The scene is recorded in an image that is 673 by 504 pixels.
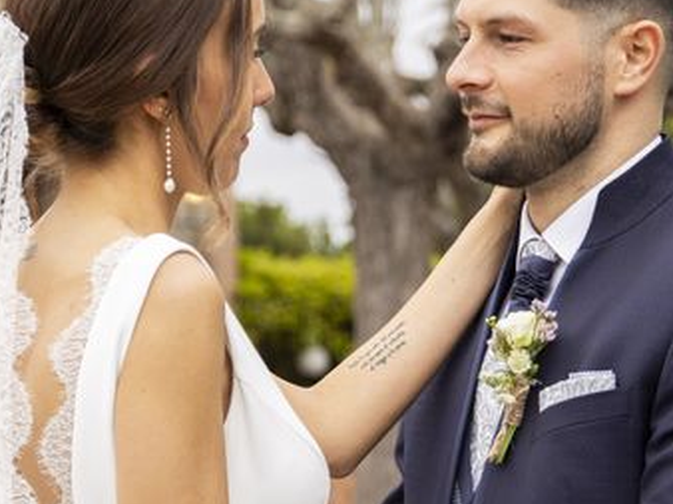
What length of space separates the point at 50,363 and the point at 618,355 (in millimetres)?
748

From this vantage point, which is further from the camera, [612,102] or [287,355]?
[287,355]

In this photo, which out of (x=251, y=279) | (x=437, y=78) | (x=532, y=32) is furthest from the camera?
(x=251, y=279)

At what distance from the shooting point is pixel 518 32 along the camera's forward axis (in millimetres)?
2712

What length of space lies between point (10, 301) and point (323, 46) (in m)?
7.58

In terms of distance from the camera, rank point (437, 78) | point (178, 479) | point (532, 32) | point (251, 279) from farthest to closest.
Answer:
1. point (251, 279)
2. point (437, 78)
3. point (532, 32)
4. point (178, 479)

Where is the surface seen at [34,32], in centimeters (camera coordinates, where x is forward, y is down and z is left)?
(252, -29, 40)

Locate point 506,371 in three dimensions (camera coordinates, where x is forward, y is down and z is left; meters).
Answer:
(2.59, 0.17, -0.24)

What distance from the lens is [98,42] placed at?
2.46m

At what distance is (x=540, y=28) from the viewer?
106 inches

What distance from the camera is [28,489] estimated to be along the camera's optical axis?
242 cm

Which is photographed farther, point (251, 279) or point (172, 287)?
point (251, 279)

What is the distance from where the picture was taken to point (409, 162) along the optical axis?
11.4 meters

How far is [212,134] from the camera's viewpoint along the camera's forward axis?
8.38 ft

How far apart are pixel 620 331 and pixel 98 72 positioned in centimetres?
77

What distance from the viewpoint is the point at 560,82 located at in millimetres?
2688

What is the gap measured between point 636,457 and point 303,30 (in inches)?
288

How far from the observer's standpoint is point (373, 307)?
11.4 metres

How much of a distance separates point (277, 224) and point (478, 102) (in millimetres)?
34177

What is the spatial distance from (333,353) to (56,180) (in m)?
15.0

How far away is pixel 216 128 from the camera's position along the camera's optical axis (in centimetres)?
255

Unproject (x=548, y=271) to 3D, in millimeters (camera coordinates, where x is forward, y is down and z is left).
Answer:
(2790, 30, -316)

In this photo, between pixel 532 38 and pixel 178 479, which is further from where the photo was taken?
pixel 532 38
